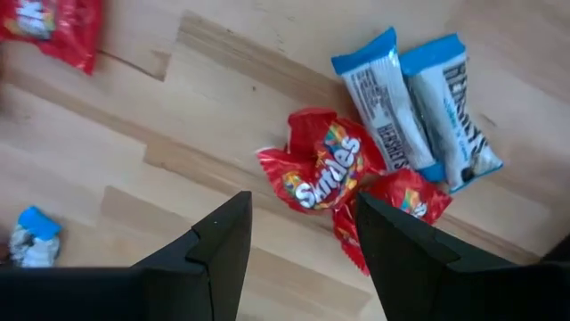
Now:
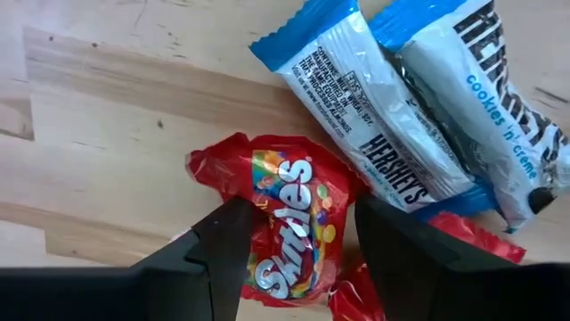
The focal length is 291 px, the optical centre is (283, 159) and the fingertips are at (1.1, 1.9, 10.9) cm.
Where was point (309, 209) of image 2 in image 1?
[348, 168]
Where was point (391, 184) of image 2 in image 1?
[389, 154]
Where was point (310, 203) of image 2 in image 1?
[350, 165]
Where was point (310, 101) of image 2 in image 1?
[356, 96]
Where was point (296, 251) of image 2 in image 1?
[328, 185]
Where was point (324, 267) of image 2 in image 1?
[341, 199]
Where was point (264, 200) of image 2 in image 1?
[324, 151]
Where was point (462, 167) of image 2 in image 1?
[431, 150]
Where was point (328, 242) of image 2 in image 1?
[350, 188]
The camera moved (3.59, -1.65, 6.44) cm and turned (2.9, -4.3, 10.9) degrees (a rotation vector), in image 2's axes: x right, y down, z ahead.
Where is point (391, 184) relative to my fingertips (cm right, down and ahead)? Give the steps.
Same point in image 1: (389, 154)
Lens distortion: small
With the camera's turn undone = (389, 154) rotated by (-2.9, 4.3, -10.9) degrees = (413, 146)
Parallax in y = 146 − 184 = -38 px
Pixels from centre = 146 − 159 = -13 px
Depth = (focal length × move down − pixels from centre × move ahead) / parallax = (291 × (-1.65) − (-13) × 6.44) / (-38) = (-480.15 − (-83.72)) / (-38) = -396.43 / (-38) = 10.4 cm
Right of the camera = (x − centre x) × depth / focal length = (391 − 283) × 10.4 / 291 = 3.9 cm
Down from the camera = (y − centre y) × depth / focal length = (184 − 159) × 10.4 / 291 = 0.9 cm
From the fingertips = (right, down, depth) − fingertips = (3.9, 0.9, 10.4) − (1.1, 1.9, 10.9) = (2.8, -1.0, -0.5) cm
If I closed now, would that point be between the fingertips? maybe
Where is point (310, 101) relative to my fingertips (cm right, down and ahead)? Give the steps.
Same point in image 1: (356, 96)
Lens distortion: small
With the camera's turn undone = (356, 96) rotated by (-2.9, 4.3, -10.9) degrees = (367, 95)
Parallax in x = 367 − 310 = 57 px
Pixels from centre = 367 − 283 = 84 px
Depth = (focal length × move right − pixels from centre × move ahead) / parallax = (291 × 3.59 − 84 × 6.44) / 57 = (1044.69 − 540.96) / 57 = 503.73 / 57 = 8.8 cm
Right of the camera = (x − centre x) × depth / focal length = (310 − 283) × 8.8 / 291 = 0.8 cm
Down from the camera = (y − centre y) × depth / focal length = (101 − 159) × 8.8 / 291 = -1.8 cm
From the fingertips = (right, down, depth) − fingertips = (0.8, -1.8, 8.8) − (1.1, 1.9, 10.9) = (-0.3, -3.7, -2.1) cm
If I closed now, would that point be between the fingertips? no
